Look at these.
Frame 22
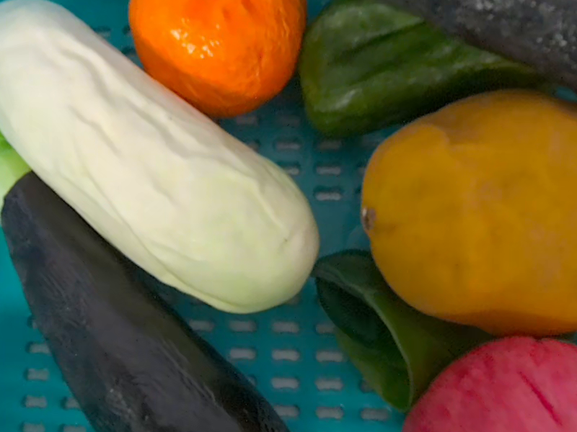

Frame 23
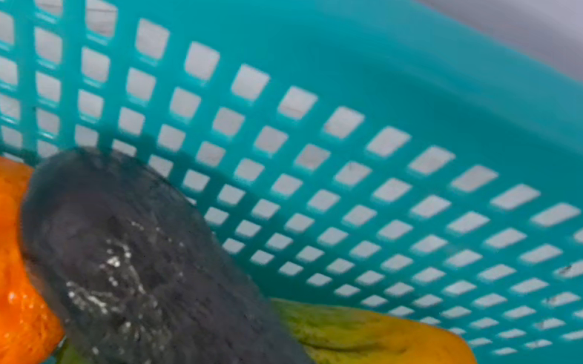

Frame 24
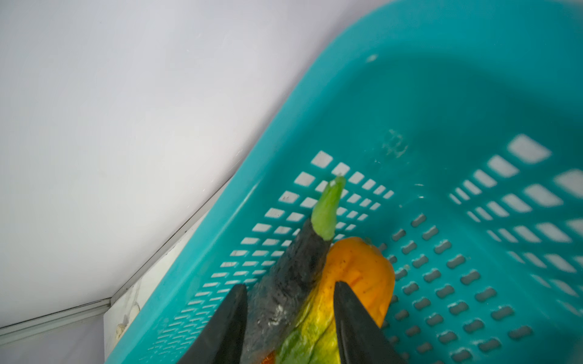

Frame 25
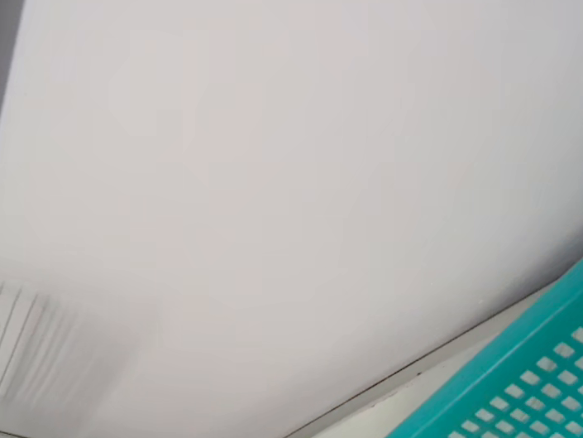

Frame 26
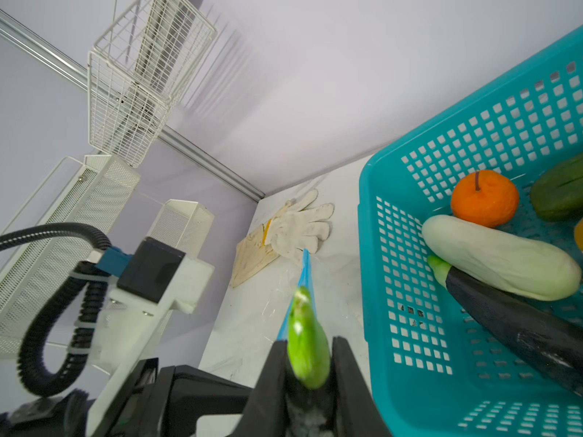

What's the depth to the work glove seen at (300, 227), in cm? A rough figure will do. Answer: roughly 54 cm
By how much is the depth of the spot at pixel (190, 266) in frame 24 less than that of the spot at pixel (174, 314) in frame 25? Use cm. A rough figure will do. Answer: 39 cm
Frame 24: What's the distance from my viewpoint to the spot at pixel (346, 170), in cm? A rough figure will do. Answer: roughly 9 cm
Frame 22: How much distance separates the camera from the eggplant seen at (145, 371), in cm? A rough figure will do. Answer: roughly 14 cm
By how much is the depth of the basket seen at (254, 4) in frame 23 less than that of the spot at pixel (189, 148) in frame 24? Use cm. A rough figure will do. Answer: 11 cm
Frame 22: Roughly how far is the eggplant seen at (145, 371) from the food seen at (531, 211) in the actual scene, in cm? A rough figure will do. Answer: roughly 11 cm
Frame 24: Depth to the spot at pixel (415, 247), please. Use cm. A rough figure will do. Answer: roughly 13 cm
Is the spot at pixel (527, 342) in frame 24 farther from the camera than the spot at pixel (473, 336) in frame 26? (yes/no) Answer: no
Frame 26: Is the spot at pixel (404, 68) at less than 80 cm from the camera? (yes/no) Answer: yes
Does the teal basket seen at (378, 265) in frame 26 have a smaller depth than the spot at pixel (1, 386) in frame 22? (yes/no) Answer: no
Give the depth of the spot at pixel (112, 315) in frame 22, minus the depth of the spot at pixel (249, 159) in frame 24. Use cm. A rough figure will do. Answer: 6 cm
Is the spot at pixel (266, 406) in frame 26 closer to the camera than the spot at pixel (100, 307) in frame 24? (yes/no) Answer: yes
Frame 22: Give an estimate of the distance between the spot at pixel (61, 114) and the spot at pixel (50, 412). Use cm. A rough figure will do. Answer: roughly 11 cm
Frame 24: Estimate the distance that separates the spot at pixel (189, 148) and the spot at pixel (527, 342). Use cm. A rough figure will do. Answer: roughly 26 cm
